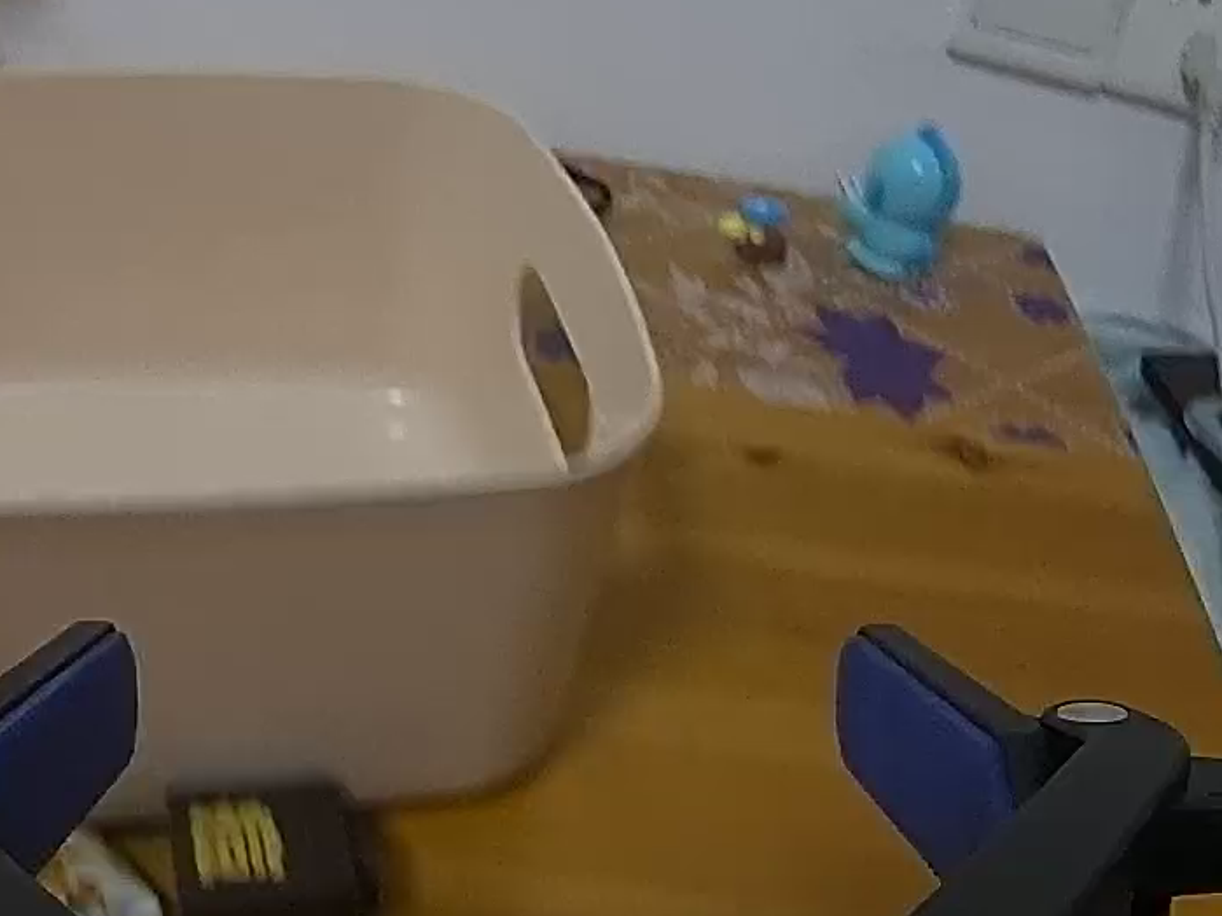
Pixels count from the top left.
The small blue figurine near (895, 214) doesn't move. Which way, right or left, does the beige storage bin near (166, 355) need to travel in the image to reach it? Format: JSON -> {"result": "right"}
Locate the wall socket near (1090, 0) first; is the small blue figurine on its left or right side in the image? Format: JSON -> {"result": "left"}
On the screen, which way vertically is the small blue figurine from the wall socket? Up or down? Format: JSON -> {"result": "down"}
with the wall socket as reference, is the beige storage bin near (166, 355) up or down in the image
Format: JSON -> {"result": "down"}
